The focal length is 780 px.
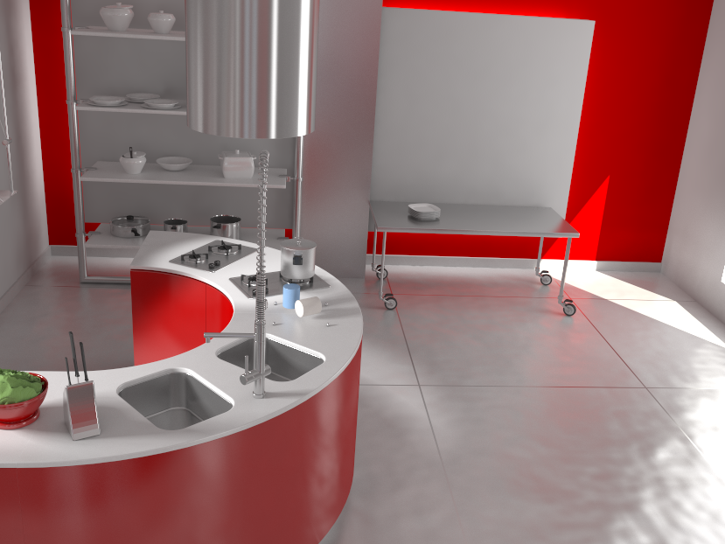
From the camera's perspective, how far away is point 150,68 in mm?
5921

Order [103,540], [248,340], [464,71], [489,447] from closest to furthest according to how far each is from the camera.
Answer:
[103,540] < [248,340] < [489,447] < [464,71]

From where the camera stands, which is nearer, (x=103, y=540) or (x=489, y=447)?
(x=103, y=540)

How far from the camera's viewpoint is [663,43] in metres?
6.45

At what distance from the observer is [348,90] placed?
6.03m

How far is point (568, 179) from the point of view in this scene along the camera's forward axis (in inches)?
256

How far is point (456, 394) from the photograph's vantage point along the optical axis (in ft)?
15.8

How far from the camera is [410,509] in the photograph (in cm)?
377

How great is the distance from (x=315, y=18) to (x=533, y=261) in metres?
3.97

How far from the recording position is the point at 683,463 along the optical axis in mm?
4260

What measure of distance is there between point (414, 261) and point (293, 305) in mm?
3384

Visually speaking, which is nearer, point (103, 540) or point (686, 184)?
point (103, 540)

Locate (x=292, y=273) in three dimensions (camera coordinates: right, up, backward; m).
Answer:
(-0.36, -0.01, -3.98)

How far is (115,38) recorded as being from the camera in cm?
582

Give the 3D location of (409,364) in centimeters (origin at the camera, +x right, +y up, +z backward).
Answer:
(32, -61, -518)

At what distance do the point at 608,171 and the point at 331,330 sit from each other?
13.7ft

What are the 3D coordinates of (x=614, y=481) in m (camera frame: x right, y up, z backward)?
(1.32, -1.10, -4.07)

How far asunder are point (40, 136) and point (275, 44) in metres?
3.58

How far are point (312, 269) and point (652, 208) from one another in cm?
417

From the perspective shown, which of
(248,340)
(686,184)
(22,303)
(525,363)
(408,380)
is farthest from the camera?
(686,184)

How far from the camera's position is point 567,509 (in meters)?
3.83

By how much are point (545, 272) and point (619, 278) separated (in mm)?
813
